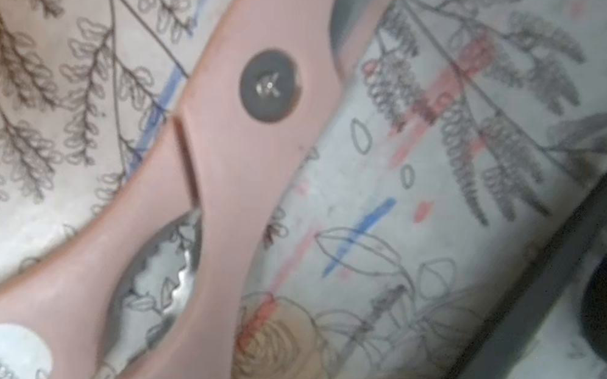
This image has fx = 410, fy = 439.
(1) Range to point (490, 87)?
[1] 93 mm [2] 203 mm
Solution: 1
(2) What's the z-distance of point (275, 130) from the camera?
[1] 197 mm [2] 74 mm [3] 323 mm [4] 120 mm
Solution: 2
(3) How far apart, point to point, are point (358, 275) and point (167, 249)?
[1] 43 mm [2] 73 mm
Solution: 1
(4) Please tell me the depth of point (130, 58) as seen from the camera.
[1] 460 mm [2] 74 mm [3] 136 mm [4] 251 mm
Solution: 2
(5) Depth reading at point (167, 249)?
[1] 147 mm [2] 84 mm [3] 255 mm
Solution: 2
